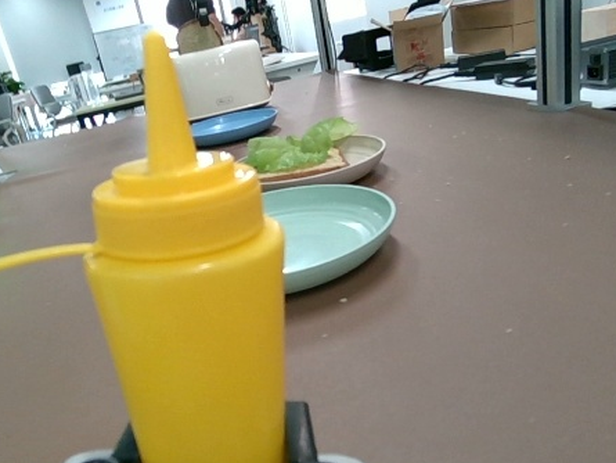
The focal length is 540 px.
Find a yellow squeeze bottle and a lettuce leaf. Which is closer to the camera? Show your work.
Yellow squeeze bottle: pixel (183, 262), depth ≈ 9.8 cm
Lettuce leaf: pixel (269, 154), depth ≈ 64.5 cm
Compare the depths: 9.8 < 64.5
Closer: yellow squeeze bottle
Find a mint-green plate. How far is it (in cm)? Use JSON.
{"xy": [337, 226], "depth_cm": 46.7}
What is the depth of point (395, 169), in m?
0.615
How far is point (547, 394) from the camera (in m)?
0.242
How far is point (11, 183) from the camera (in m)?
1.041
